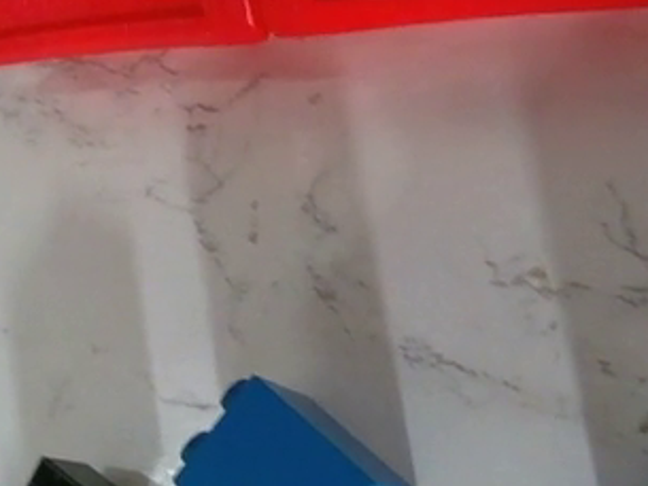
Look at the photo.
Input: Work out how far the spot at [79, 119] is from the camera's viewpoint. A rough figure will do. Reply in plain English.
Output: I'd estimate 281 mm.
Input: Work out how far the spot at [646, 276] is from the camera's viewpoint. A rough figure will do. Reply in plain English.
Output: I'd estimate 195 mm.
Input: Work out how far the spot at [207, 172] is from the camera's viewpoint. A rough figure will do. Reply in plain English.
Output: I'd estimate 253 mm.
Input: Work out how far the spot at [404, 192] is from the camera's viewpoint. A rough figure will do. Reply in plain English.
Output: I'd estimate 225 mm.
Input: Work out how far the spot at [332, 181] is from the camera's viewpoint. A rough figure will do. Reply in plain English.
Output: I'd estimate 235 mm.
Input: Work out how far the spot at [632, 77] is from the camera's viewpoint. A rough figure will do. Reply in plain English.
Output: I'd estimate 212 mm.
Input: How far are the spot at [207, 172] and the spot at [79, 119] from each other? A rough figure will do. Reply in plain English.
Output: 59 mm or so.
